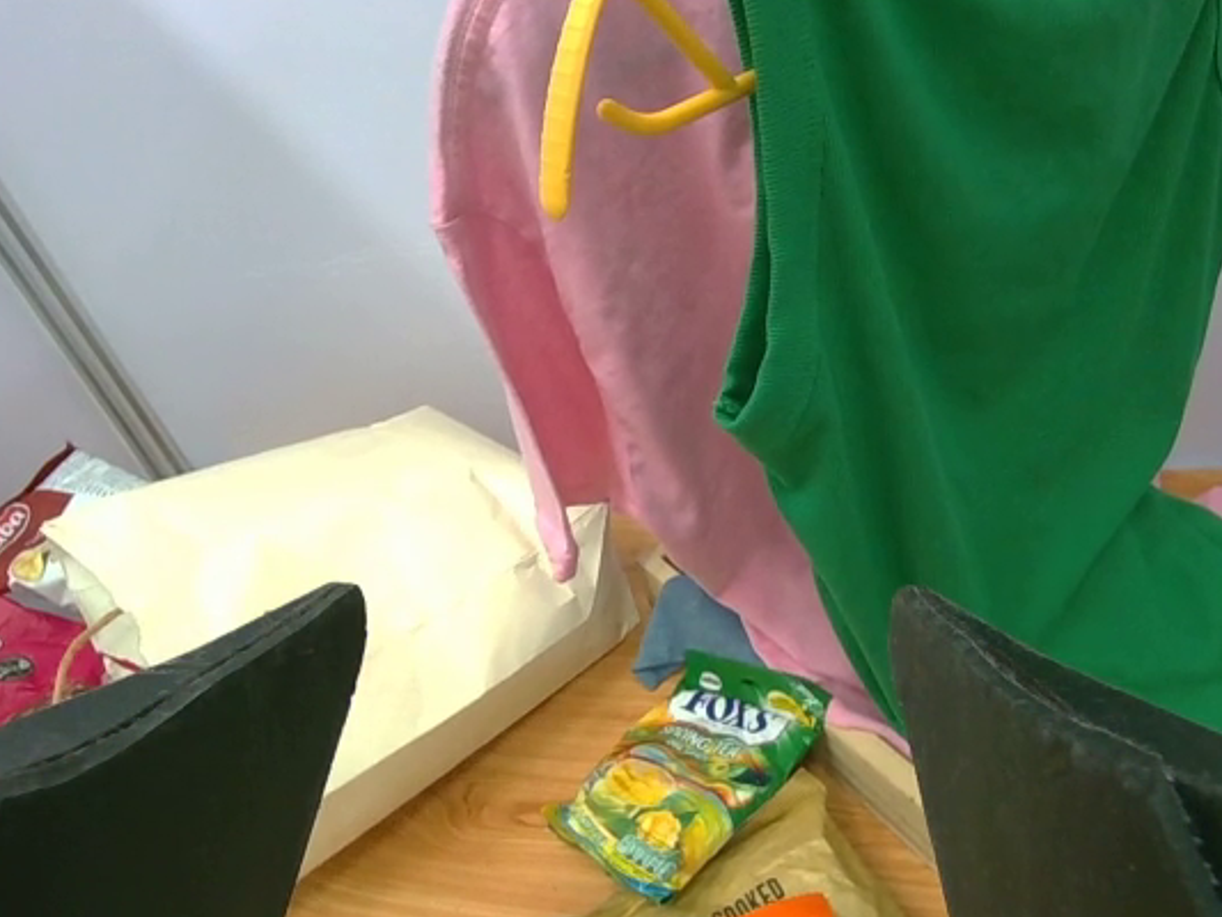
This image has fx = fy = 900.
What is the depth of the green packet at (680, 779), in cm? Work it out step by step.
Physical span ~ 15.1 cm
Edge pixels: (601, 864), (780, 674)
Span in pixels = sqrt((780 - 601)**2 + (864 - 674)**2) = 261 px
Depth = focal length * physical span / span in pixels = 900 * 15.1 / 261 = 52.1 cm
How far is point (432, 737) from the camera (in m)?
0.544
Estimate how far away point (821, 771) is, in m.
0.529
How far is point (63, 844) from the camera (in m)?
0.076
